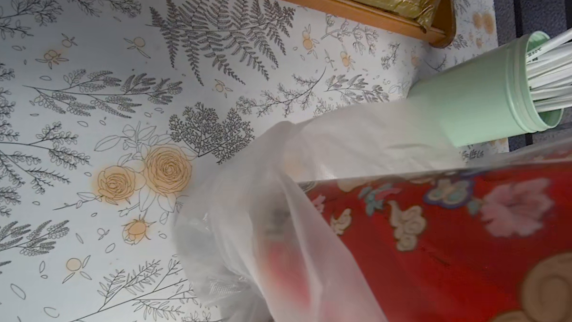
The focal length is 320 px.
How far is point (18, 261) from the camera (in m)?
0.23
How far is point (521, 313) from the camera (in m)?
0.07
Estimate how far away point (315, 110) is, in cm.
37.3
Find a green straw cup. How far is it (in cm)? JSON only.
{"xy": [478, 100], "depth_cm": 37.9}
